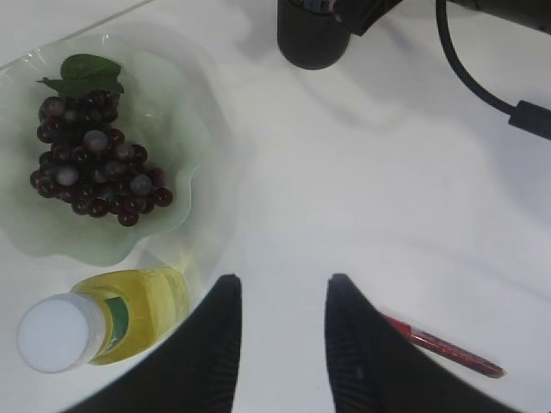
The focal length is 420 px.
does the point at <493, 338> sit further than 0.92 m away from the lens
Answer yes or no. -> No.
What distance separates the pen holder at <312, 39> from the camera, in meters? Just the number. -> 0.41
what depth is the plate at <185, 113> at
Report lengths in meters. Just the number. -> 0.41
